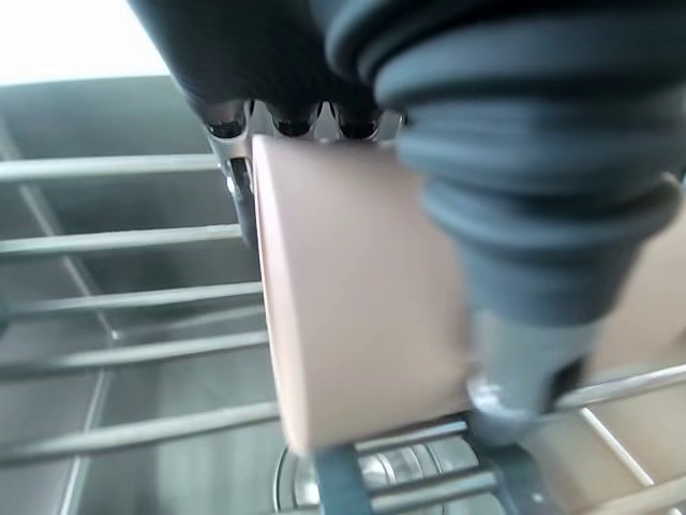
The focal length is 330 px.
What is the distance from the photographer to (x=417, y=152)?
2.37 inches

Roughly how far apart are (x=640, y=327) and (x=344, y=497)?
0.266 ft

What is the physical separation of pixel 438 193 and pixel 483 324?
0.028 metres

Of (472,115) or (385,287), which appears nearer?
(472,115)

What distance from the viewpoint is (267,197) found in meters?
0.071

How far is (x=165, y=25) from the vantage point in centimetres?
6.1

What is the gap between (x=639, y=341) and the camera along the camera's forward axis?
0.079 m

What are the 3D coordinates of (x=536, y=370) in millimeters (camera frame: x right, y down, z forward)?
(38, 19, 66)

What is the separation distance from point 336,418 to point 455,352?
3.2 cm

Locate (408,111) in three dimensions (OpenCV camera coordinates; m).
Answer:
(0.011, -0.030, 0.061)

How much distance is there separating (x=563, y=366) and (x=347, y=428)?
0.161ft

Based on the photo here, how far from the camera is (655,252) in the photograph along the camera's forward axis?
0.213 feet

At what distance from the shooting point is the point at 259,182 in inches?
2.71

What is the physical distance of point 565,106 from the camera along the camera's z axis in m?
0.045

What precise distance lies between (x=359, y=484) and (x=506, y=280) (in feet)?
0.202

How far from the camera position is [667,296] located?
72mm

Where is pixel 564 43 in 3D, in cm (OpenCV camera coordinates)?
(2.8, -3.0, 4.2)

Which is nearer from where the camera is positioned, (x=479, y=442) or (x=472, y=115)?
(x=472, y=115)

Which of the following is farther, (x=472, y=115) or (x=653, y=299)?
(x=653, y=299)

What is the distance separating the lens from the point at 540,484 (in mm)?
87
